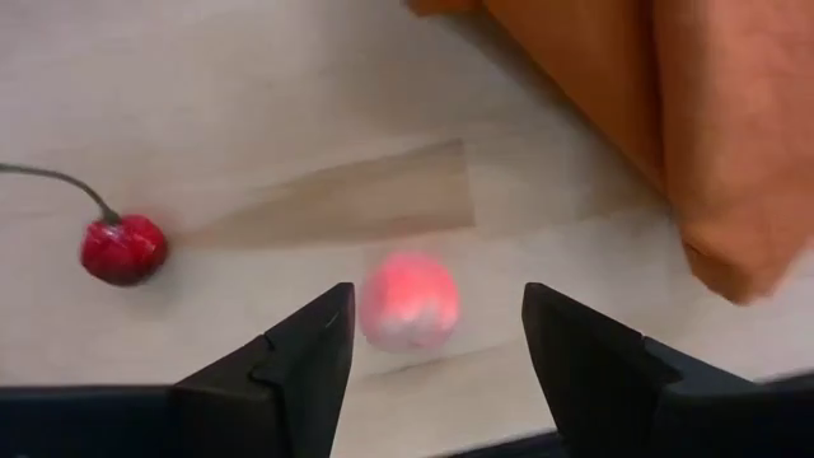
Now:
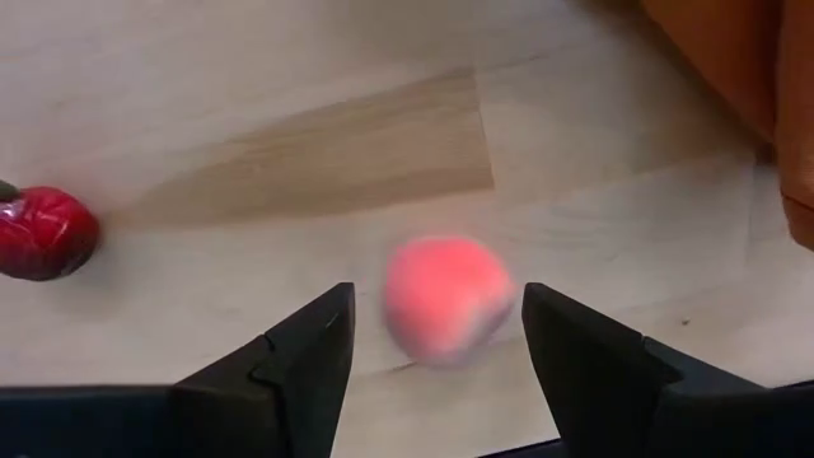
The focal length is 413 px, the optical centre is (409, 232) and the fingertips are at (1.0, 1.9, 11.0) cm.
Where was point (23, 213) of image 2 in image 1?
[124, 234]
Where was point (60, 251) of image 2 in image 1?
[145, 264]
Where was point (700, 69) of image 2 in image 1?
[620, 148]
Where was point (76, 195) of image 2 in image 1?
[157, 223]
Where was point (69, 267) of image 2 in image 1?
[145, 276]
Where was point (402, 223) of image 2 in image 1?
[402, 251]
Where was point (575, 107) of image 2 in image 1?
[536, 171]
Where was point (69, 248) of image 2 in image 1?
[150, 262]
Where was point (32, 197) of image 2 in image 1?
[130, 223]
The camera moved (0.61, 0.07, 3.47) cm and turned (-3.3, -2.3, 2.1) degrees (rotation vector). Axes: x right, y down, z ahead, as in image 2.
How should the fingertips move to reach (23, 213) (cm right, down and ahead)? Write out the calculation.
In image 1: (124, 234)
Lens distortion: small
With the camera's turn undone = (124, 234) rotated by (3.3, 2.3, -2.1) degrees = (147, 220)
Shift in x = 147 - 23 = 124 px
Pixels from centre = 147 - 409 = -262 px
Depth = (focal length × move right - pixels from centre × move ahead) / shift = (413 × 0.61 - (-262) × 3.47) / 124 = (251.93 - (-909.14)) / 124 = 1161.07 / 124 = 9.4 cm
Right of the camera ≈ -8.9 cm
Down from the camera ≈ -0.5 cm
Offset = (right, down, depth) - fingertips = (-8.9, -0.5, 9.4) - (1.0, 1.9, 11.0) = (-9.9, -2.4, -1.6) cm
Is that point where the fingertips would close? no
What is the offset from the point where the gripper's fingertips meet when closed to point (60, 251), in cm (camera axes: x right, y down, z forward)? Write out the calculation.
In image 1: (145, 264)
Lens distortion: small
With the camera's turn undone = (145, 264) rotated by (3.3, 2.3, -2.1) degrees = (169, 249)
Shift in x = 169 - 60 = 109 px
Pixels from centre = 169 - 409 = -240 px
Depth = (focal length × move right - pixels from centre × move ahead) / shift = (413 × 0.61 - (-240) × 3.47) / 109 = (251.93 - (-832.8)) / 109 = 1084.73 / 109 = 10.0 cm
Right of the camera = (x - centre x) × depth / focal length = (60 - 409) × 10.0 / 413 = -8.5 cm
Down from the camera = (y - centre y) × depth / focal length = (251 - 232) × 10.0 / 413 = 0.5 cm
Offset = (right, down, depth) - fingertips = (-8.5, 0.5, 10.0) - (1.0, 1.9, 11.0) = (-9.5, -1.4, -1.0) cm
Is that point where the fingertips would close? no
